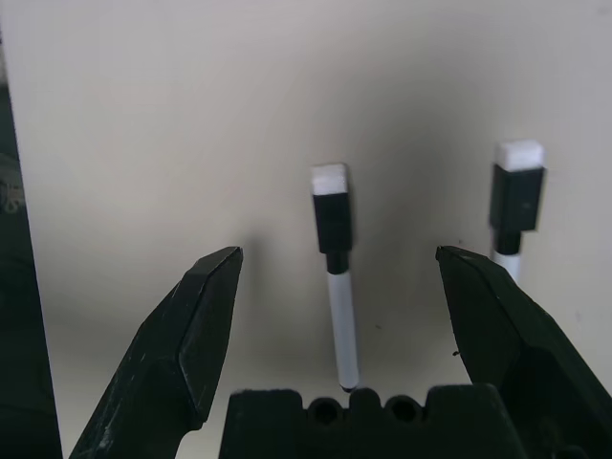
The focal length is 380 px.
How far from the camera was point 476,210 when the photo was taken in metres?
0.14

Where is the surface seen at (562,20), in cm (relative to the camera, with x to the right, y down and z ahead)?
(7.5, -6.1, 10.9)

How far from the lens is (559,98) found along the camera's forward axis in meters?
0.12

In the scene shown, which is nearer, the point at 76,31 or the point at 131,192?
the point at 76,31

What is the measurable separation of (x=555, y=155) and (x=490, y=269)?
0.06m

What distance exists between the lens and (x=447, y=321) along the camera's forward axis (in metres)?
0.17

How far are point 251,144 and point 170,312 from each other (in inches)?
2.53

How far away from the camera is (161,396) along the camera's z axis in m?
0.08

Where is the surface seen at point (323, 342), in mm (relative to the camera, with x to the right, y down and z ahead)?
(10, 52, 174)

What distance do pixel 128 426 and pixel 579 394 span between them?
80 mm

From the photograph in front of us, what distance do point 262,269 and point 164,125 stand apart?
0.07 metres

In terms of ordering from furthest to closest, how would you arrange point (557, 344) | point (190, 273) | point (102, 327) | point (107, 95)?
point (102, 327) > point (107, 95) > point (190, 273) > point (557, 344)

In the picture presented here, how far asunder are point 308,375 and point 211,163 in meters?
0.11

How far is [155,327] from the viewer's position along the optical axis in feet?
0.28

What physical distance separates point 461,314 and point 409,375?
9.0 centimetres

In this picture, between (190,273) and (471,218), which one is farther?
(471,218)

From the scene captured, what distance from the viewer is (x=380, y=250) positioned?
0.487ft

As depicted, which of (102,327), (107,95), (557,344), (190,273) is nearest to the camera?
(557,344)

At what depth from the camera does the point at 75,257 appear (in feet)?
0.50

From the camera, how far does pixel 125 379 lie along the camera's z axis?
72 millimetres

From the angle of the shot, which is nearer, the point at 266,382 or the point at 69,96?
the point at 69,96

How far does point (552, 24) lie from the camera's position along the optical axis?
0.11 meters

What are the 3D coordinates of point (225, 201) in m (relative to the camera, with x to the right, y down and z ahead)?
(-0.028, -0.010, 0.139)
